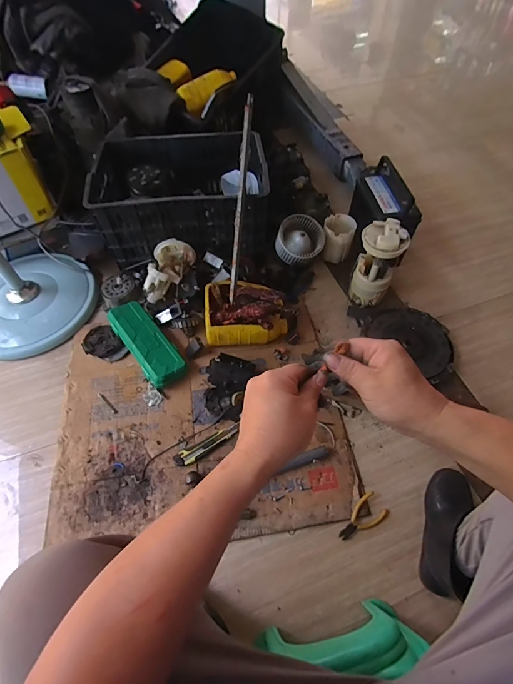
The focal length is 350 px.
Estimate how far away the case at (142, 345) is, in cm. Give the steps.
Edge pixels: (121, 305), (174, 382)
Physical size across the line of sight ≈ 25.7 cm
Size in pixels = sqrt((174 - 121)^2 + (382 - 305)^2) = 93 px
Depth = focal length * physical size / size in pixels = 350 * 25.7 / 93 = 96.7 cm
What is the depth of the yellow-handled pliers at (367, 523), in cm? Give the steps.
Edge pixels: (372, 491), (341, 540)
Physical size across the line of sight ≈ 12.1 cm
Size in pixels = sqrt((372 - 341)^2 + (540 - 491)^2) = 58 px
Depth = focal length * physical size / size in pixels = 350 * 12.1 / 58 = 73.0 cm
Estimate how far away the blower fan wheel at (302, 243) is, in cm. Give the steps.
Edge pixels: (299, 214), (299, 264)
Physical size across the line of sight ≈ 15.8 cm
Size in pixels = 264 - 214 = 50 px
Depth = focal length * physical size / size in pixels = 350 * 15.8 / 50 = 110.6 cm
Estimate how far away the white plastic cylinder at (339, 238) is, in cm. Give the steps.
Edge pixels: (343, 213), (331, 263)
Physical size across the line of sight ≈ 16.5 cm
Size in pixels = sqrt((343 - 331)^2 + (263 - 213)^2) = 51 px
Depth = focal length * physical size / size in pixels = 350 * 16.5 / 51 = 113.2 cm
